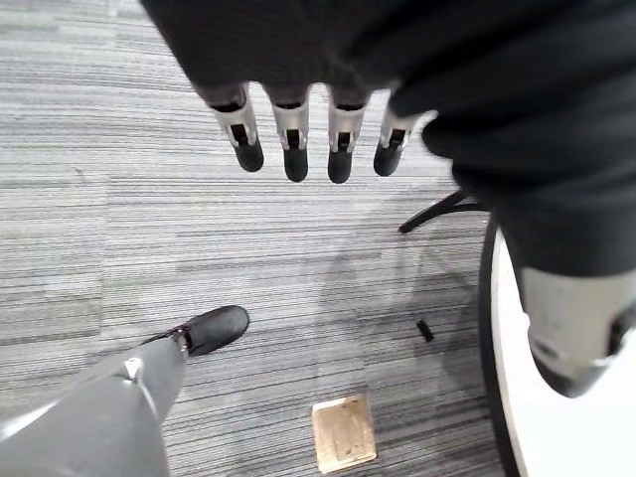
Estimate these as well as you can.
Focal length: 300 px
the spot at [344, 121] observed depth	5 inches
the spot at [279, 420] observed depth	22 inches
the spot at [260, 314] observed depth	23 inches
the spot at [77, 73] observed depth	25 inches
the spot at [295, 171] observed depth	7 inches
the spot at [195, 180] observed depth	25 inches
